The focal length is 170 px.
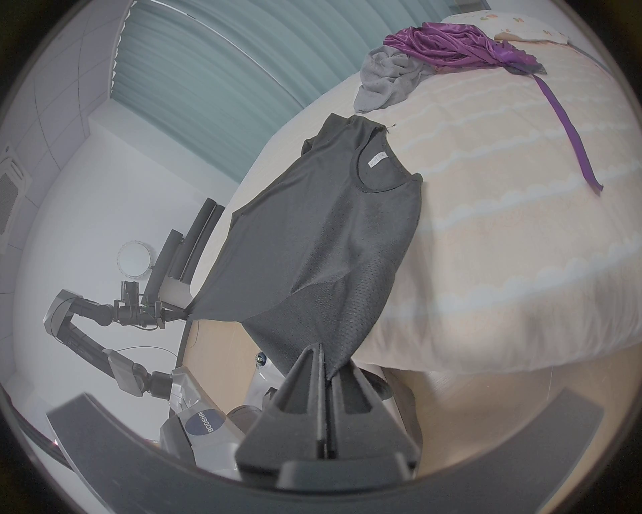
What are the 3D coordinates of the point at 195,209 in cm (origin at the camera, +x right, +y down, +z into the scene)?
(-169.9, -64.5, 199.8)

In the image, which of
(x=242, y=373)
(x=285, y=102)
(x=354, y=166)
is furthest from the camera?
(x=285, y=102)

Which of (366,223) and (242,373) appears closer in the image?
(366,223)

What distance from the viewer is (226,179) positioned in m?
2.271

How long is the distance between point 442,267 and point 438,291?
2.1 centimetres

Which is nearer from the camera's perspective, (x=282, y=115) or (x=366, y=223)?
(x=366, y=223)

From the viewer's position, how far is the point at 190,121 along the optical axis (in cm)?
141.5

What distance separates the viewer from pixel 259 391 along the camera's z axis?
1.433 feet

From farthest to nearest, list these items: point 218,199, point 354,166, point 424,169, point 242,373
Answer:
point 218,199, point 242,373, point 354,166, point 424,169

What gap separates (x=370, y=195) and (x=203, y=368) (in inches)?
83.25

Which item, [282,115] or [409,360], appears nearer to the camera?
[409,360]

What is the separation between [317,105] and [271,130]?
3.659 ft

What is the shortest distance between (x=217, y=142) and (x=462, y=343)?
8.830 feet

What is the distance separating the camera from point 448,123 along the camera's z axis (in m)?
0.174

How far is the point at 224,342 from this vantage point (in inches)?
51.77

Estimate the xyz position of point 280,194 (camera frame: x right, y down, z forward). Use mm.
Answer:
(-105, -162, 432)

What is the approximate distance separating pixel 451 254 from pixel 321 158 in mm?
341

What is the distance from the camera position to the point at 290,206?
1.188 ft

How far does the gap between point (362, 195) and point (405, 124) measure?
0.174 meters

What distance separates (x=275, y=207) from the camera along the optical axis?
0.414m

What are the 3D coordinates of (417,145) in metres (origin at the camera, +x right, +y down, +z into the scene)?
(0.137, -0.158, 0.200)

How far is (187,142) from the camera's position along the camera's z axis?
1673mm

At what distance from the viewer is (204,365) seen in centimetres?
138.9
